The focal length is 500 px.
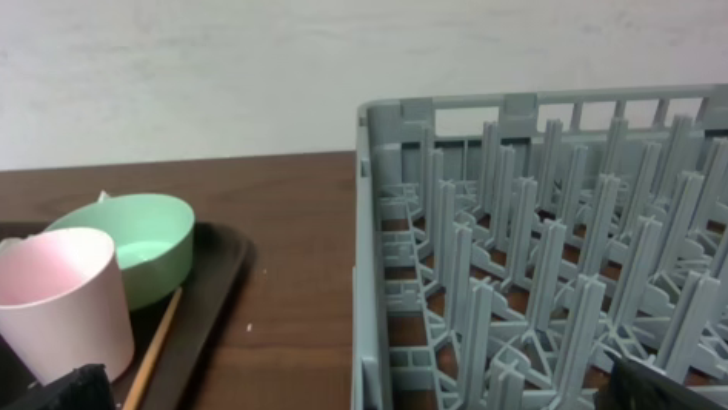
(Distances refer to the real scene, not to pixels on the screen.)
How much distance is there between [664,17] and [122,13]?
0.598m

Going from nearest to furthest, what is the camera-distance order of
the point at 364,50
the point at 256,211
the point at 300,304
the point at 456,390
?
the point at 456,390 < the point at 300,304 < the point at 256,211 < the point at 364,50

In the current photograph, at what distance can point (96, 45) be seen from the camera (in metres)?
0.559

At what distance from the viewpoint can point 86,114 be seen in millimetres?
596

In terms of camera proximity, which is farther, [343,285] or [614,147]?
[614,147]

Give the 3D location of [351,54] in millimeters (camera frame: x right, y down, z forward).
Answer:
(-14, -170, 572)

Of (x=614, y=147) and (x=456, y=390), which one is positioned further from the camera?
(x=614, y=147)

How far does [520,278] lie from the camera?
14.54 inches

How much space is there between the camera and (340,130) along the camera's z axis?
614 mm

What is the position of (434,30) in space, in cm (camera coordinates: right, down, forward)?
(7.8, -19.4, 56.3)

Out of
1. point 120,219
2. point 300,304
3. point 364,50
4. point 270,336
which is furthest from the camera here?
point 364,50

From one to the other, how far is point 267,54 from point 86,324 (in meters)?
0.385

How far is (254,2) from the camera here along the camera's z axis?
544 millimetres

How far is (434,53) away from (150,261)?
15.39 inches

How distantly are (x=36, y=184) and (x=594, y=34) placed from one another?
2.198 feet

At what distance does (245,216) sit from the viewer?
48.8 cm

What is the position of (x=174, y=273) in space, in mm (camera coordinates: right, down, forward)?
(-141, 51, 364)

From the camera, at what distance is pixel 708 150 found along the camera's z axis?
1.425 feet

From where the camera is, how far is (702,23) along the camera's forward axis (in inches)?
22.48

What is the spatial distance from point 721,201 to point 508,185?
0.185m

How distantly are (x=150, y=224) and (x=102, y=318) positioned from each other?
16.6 centimetres

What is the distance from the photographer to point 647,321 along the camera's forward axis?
0.316 m

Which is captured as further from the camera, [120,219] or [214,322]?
[120,219]
